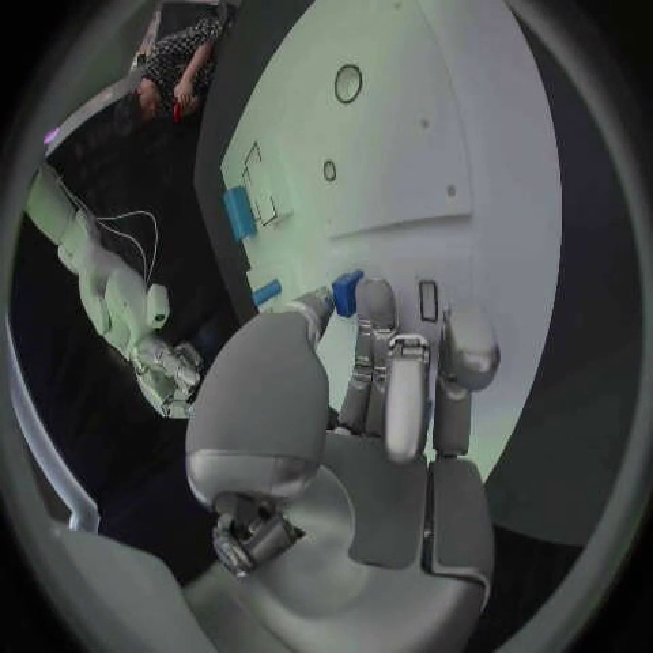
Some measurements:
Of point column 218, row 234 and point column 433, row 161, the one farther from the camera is point column 218, row 234.
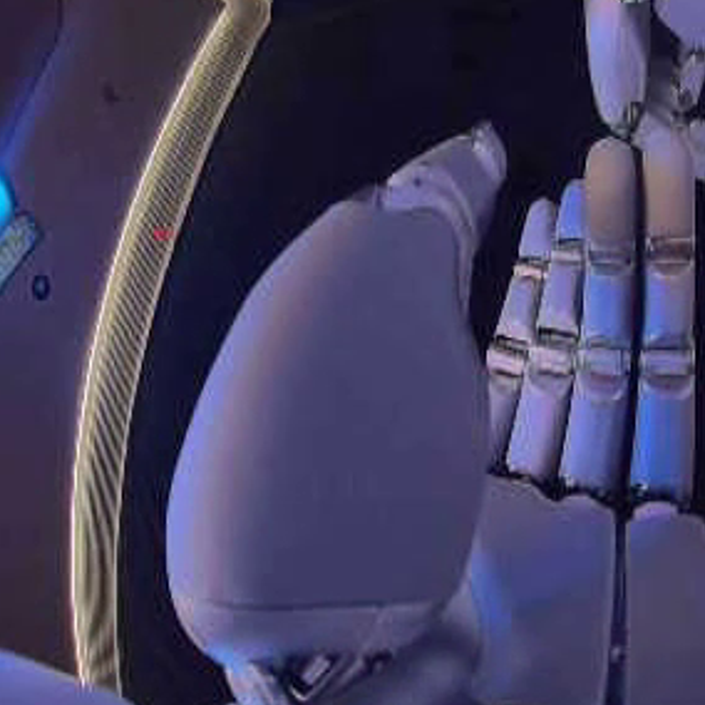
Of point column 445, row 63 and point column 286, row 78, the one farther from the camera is point column 286, row 78.
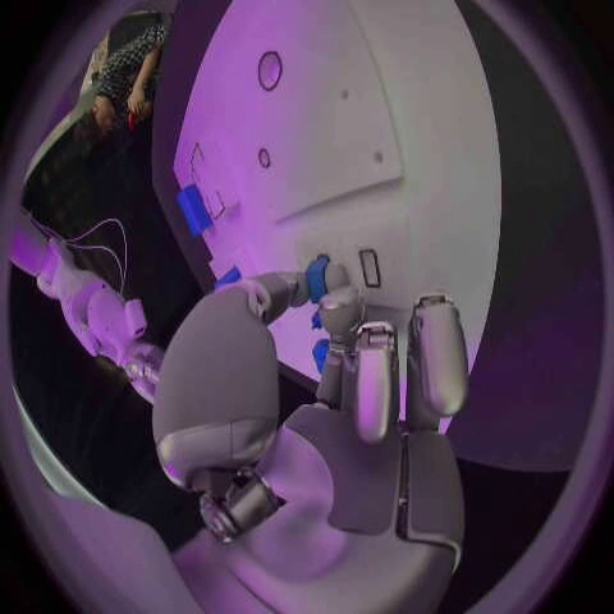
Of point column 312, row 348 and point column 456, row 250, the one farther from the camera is point column 312, row 348.
